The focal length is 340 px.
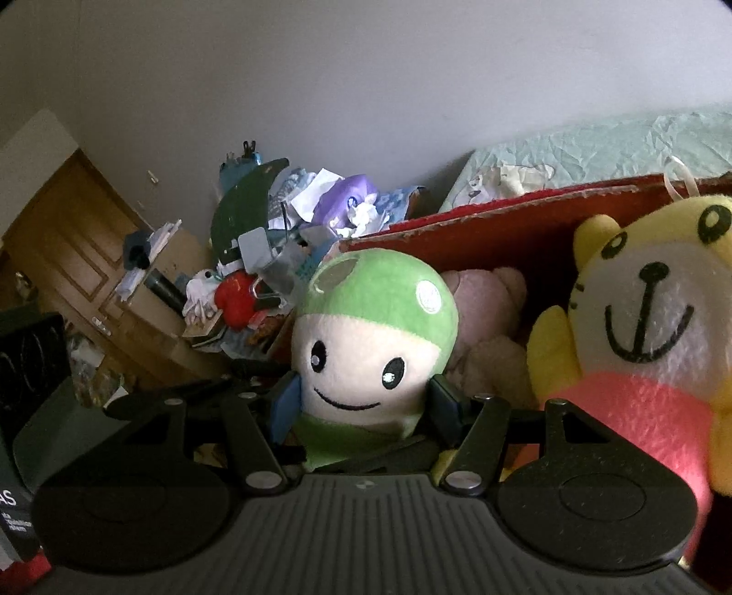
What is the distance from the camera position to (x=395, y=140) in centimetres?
65.2

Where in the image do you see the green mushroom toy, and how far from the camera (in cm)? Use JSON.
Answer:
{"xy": [366, 338], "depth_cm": 12.3}

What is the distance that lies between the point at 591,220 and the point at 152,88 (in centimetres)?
133.9

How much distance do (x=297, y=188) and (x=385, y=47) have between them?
1.076 ft

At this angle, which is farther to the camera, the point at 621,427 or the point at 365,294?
the point at 365,294

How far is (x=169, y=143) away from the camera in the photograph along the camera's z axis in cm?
110.0

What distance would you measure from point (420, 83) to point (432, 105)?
0.047m

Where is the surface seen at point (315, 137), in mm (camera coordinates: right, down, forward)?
(-125, -386, 749)

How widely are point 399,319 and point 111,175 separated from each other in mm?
2331

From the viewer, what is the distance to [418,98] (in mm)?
540

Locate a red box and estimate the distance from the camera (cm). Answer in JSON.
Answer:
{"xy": [504, 220], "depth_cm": 18.9}

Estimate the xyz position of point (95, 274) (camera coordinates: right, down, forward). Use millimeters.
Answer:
(-1926, -164, 1851)

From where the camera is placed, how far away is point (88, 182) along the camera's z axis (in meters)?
1.667

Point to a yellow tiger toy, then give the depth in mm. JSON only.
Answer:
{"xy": [649, 321], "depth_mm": 85}

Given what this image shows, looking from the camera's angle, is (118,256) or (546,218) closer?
(546,218)

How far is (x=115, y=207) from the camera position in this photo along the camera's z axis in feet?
6.050

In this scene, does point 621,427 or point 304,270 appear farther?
point 304,270

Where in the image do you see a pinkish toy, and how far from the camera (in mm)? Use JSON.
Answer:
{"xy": [490, 311], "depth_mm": 190}

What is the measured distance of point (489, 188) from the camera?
0.448 metres

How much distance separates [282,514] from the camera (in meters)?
0.048

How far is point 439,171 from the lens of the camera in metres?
0.661
